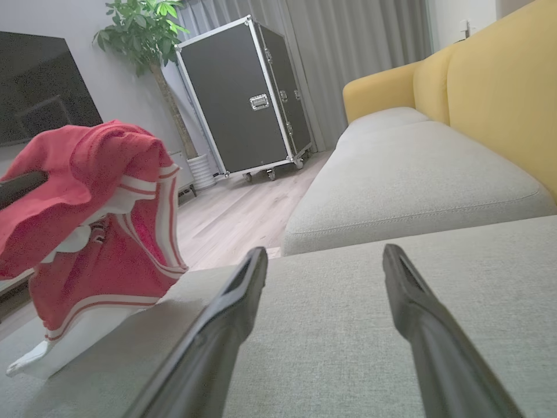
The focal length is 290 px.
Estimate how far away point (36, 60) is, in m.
1.934
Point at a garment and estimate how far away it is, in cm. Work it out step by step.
Location: (100, 231)
Endpoints: (15, 157), (126, 318)
Size in the image = √((126 - 15)² + (318 - 157)²) = 196 px
Actual size ≈ 18.5 cm
Depth = focal length × actual size / size in the image = 290 × 18.5 / 196 = 27.4 cm
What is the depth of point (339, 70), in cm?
327.6
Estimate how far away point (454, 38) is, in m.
2.123
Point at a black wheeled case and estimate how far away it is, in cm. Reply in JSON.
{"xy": [239, 98], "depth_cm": 247.5}
